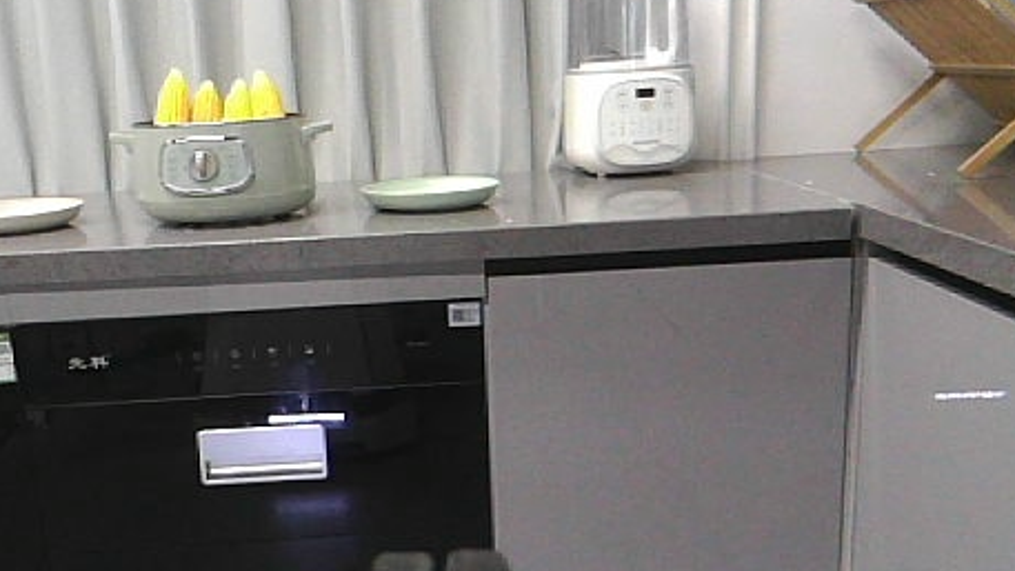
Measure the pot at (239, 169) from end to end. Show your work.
Real size ≈ 23.5 cm
Endpoints: (132, 176), (311, 165)
Size in the image = sqrt((311 - 132)^2 + (176 - 165)^2) = 179 px
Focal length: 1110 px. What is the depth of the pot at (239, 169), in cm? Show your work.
Distance from the camera = focal length * real size / size in the image = 1110 * 23.5 / 179 = 145.7 cm
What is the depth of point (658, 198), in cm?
150.1
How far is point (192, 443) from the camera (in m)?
1.411
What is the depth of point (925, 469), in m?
1.219
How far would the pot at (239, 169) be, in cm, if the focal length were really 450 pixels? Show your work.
Distance from the camera = focal length * real size / size in the image = 450 * 23.5 / 179 = 59.1 cm
